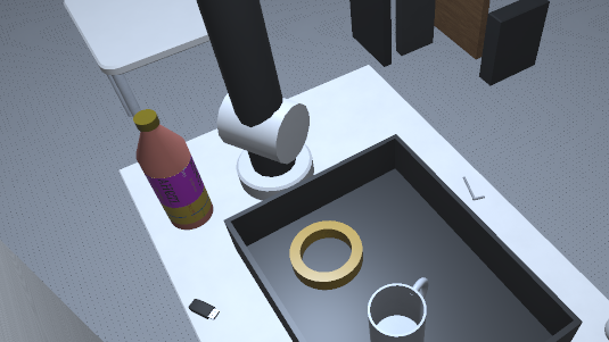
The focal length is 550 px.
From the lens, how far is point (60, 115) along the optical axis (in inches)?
83.62

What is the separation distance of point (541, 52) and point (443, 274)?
5.169ft

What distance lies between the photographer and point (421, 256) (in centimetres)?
80.4

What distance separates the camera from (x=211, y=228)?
89.6 centimetres

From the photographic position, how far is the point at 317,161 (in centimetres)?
96.3

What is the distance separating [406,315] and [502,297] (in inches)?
5.53

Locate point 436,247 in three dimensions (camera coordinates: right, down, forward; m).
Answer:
(0.200, 0.115, 0.811)

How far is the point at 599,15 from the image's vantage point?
2161mm

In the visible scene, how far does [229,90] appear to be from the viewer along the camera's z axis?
2.590 feet

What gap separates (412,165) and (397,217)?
86 mm

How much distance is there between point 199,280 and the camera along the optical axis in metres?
0.835

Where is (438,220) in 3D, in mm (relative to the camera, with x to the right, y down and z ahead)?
(211, 78, 842)

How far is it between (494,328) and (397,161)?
317 mm

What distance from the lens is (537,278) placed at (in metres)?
0.673
